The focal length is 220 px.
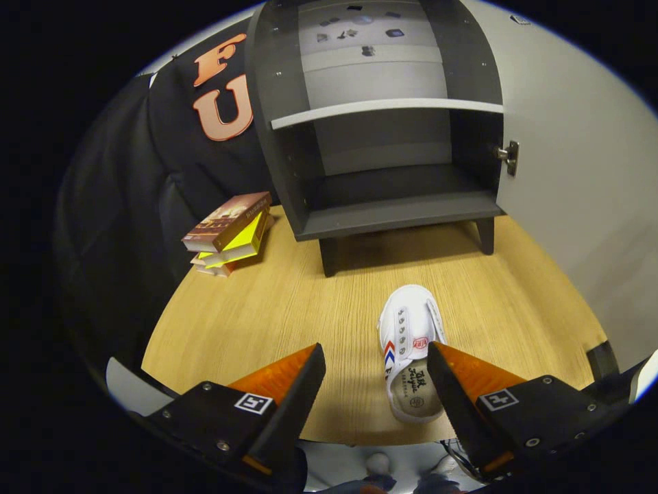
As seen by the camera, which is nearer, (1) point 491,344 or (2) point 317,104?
(1) point 491,344

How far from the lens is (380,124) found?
1.584 feet

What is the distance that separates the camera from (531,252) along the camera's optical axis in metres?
0.331

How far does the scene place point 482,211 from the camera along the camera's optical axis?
0.305 meters

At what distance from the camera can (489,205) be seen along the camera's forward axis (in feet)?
1.027

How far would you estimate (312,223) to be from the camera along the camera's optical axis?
15.32 inches

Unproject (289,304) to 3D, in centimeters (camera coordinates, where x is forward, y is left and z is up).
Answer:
(40.9, 7.8, -12.2)

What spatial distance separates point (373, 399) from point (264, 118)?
17.46 inches

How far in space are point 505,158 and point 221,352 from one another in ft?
1.993

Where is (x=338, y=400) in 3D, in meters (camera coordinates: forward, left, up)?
(0.238, 0.002, -0.237)

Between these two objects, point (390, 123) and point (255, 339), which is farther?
point (390, 123)

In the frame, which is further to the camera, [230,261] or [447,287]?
[230,261]

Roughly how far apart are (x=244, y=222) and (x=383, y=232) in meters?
0.362

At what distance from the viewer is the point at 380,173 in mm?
539

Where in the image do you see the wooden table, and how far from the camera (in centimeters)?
(261, 315), 40.2 centimeters

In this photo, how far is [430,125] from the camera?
1.508 feet

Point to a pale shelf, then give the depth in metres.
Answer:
(384, 106), 0.226 metres

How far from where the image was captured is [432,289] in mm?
347

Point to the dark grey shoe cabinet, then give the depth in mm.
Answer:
(384, 137), 509 mm

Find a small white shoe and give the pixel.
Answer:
(410, 350)

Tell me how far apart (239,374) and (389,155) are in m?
0.659
